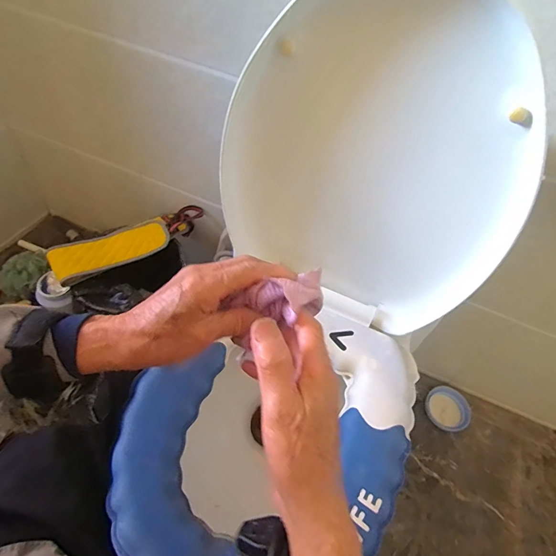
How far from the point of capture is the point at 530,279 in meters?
0.72

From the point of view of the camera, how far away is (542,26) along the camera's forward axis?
447mm

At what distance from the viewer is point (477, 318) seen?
31.96 inches

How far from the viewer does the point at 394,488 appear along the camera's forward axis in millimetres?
468

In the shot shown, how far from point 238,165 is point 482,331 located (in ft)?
2.10

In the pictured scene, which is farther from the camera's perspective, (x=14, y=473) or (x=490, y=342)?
(x=490, y=342)

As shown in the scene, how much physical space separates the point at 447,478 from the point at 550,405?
29.9cm

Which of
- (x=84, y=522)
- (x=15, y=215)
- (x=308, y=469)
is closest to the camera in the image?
(x=308, y=469)

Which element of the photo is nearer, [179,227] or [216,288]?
[216,288]

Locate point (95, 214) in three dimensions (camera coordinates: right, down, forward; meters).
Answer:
(-0.614, -0.214, 1.288)

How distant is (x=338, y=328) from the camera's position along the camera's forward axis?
583 mm

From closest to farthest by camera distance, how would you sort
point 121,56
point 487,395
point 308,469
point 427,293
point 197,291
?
1. point 308,469
2. point 197,291
3. point 427,293
4. point 121,56
5. point 487,395

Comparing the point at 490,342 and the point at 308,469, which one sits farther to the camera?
the point at 490,342

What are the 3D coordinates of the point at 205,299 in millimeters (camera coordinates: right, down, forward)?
(-56, 16, 297)

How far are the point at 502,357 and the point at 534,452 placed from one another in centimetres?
26.5

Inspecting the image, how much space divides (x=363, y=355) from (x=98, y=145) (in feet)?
3.13

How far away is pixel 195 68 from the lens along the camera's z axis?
2.132 ft

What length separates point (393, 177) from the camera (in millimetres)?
497

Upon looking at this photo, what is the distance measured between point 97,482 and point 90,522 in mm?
41

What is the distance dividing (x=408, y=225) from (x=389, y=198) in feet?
0.15

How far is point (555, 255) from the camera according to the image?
66.7cm

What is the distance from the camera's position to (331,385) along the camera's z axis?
27.2 centimetres

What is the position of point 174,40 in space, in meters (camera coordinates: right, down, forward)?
(-0.166, -0.381, 0.614)
